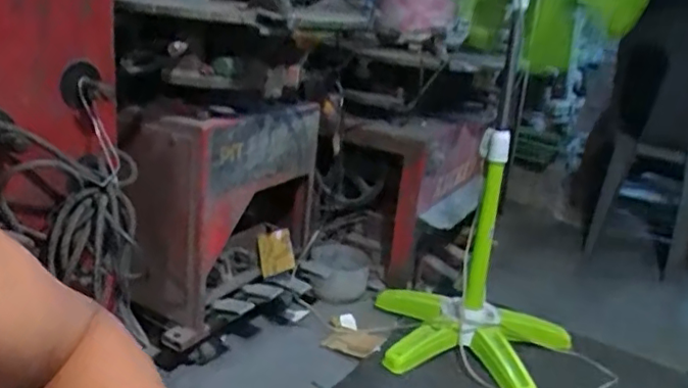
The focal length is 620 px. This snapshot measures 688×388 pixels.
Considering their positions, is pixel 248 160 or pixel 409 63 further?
pixel 409 63

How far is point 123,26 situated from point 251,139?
1.010 feet

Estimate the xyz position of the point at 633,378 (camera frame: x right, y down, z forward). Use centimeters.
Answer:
(61.1, 38.9, 130.4)

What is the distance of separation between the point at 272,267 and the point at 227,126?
0.36 metres

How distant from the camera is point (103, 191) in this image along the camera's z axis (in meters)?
0.88

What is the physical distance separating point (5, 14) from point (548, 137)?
200.6cm

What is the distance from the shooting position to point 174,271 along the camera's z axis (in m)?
1.18

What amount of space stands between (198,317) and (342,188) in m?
0.72

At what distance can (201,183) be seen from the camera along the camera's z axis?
3.543ft

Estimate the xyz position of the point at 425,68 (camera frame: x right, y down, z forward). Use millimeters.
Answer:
(195, -300, 1480)

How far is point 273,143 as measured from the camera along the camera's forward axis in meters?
1.28

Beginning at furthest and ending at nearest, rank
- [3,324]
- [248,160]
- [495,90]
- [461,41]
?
[495,90]
[461,41]
[248,160]
[3,324]

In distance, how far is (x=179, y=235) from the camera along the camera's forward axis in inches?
45.32

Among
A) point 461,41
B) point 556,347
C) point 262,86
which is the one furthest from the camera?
point 461,41

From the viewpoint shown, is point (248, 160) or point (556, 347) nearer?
point (248, 160)

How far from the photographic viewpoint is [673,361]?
5.196ft

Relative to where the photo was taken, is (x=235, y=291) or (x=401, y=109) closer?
(x=235, y=291)

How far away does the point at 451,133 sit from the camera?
1740 millimetres

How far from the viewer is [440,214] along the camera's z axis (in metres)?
1.58

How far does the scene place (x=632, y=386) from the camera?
1269 mm

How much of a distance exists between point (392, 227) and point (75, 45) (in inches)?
41.90

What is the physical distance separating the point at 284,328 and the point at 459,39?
0.84 m

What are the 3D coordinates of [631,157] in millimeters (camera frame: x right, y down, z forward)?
(861, -109, 1850)
